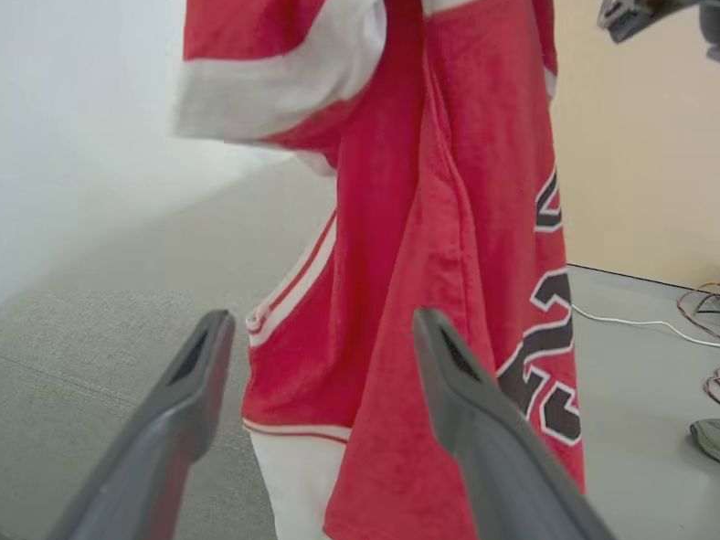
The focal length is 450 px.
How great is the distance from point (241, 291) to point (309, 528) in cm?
24.6

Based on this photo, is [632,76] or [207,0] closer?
[207,0]

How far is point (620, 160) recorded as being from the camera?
1420 millimetres

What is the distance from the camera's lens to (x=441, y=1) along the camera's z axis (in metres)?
0.17

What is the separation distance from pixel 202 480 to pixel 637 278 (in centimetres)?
160.0

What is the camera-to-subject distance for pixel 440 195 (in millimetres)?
191

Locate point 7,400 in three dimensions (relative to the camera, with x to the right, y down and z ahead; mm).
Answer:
(-308, 114, 351)

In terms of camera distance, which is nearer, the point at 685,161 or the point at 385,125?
the point at 385,125

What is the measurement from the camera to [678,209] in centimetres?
141.8

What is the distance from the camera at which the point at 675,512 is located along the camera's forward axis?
0.74 meters

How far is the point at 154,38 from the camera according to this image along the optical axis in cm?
70.6

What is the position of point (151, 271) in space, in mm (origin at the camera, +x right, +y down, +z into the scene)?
(-233, 1, 477)

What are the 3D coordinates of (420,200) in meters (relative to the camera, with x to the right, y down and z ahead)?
(0.025, -0.030, 0.195)

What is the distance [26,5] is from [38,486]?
1.749 feet

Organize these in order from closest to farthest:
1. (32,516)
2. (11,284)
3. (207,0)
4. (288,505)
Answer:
1. (207,0)
2. (288,505)
3. (32,516)
4. (11,284)

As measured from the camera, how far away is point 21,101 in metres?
0.50

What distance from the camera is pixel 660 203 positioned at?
56.22 inches

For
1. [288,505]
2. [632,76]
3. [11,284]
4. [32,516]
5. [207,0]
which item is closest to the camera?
[207,0]

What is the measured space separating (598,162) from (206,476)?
1483 millimetres

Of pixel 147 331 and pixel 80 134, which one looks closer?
pixel 147 331

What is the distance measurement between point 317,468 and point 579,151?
1.46 m

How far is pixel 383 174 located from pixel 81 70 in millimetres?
591

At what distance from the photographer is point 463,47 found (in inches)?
7.16
